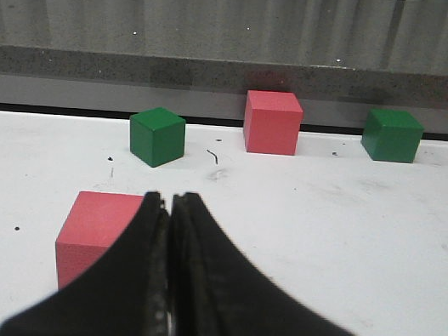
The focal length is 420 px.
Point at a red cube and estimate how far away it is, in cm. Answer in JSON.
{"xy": [273, 118], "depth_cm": 49.8}
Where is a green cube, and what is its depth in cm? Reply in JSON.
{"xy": [157, 129], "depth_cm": 46.2}
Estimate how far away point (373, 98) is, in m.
0.555
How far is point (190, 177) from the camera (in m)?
0.467
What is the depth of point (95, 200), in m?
0.323
